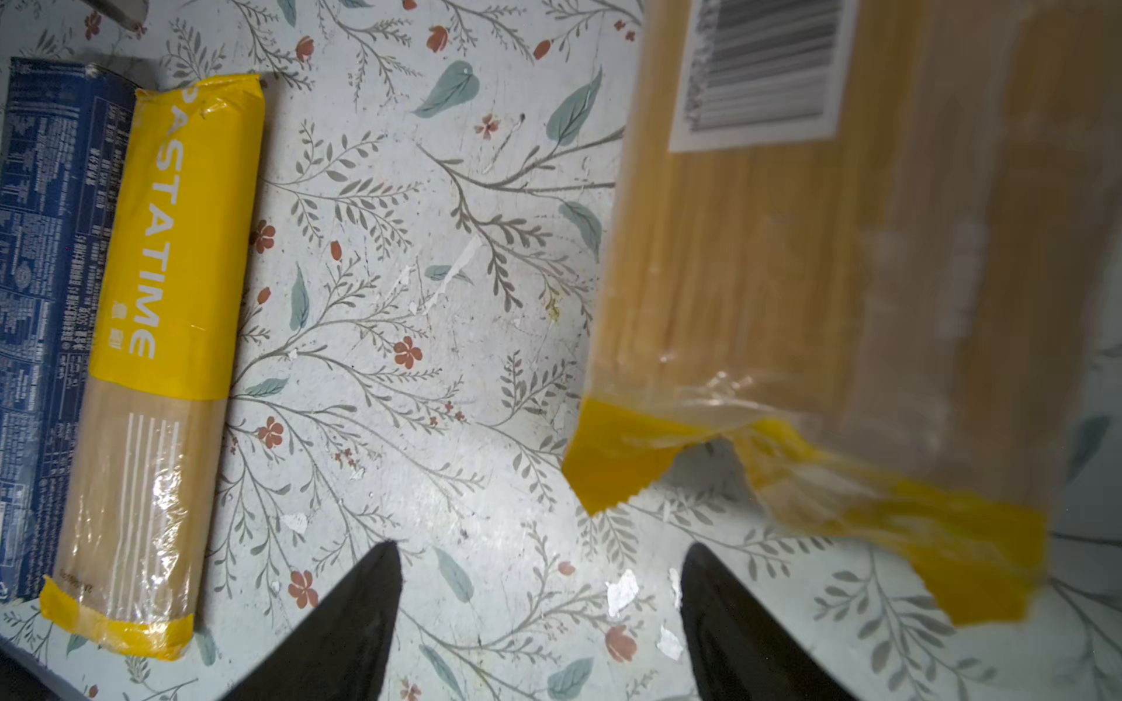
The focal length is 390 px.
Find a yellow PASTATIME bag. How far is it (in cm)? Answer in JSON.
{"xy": [123, 590], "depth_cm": 19.3}
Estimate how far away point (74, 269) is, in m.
0.21
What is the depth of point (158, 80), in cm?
23.1
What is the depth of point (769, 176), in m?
0.07
